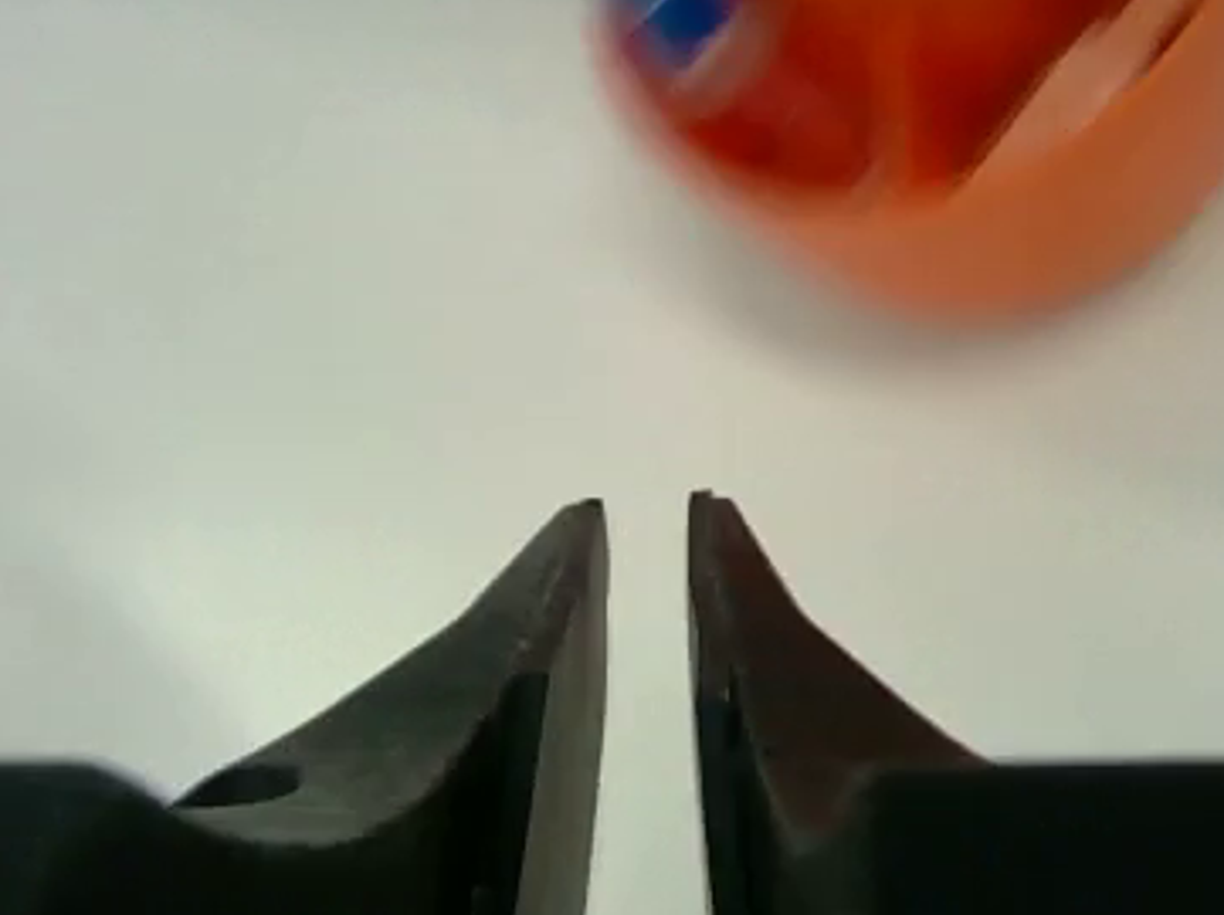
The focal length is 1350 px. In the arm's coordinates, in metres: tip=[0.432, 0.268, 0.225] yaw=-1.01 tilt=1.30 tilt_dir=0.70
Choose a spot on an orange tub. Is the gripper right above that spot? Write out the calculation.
Orange tub: pixel (917, 11)
Going straight down, the gripper lands at: (1046, 728)
Error right in the image ≈ 0.009 m, ignoring height (the point only appears left of the landing spot because of the viewpoint)
Error up in the image ≈ 0.134 m
Image right, in the arm's axes = (cos(yaw), sin(yaw)) = (cos(-1.01), sin(-1.01)) = (0.532, -0.847)
Image up, in the arm's axes = (-sin(yaw), cos(yaw)) = (0.847, 0.532)
Move = error right × image right + error up × image up = 0.009 × (0.532, -0.847) + 0.134 × (0.847, 0.532) = (0.118, 0.064) m
New position = tip + move = (0.432, 0.268) + (0.118, 0.064) = (0.550, 0.332) m
Length of the move = √(0.118² + 0.064²) = 0.134 m
Lined up (within 0.02 m)? 0.134 ≥ 0.02, so no
